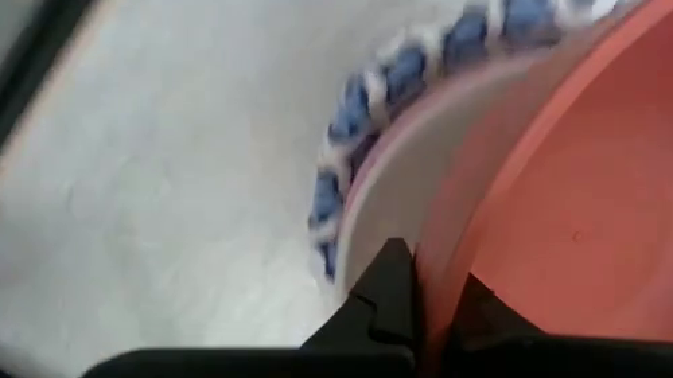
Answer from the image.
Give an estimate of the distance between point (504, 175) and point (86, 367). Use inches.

Just about 11.0 in.

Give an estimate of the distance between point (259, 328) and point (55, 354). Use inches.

Just about 4.7 in.

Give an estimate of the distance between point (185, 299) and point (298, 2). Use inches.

Just about 6.5 in.

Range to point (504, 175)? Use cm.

6.8 cm from the camera.

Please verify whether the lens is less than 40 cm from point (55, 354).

yes

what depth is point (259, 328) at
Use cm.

Depth: 24.7 cm.

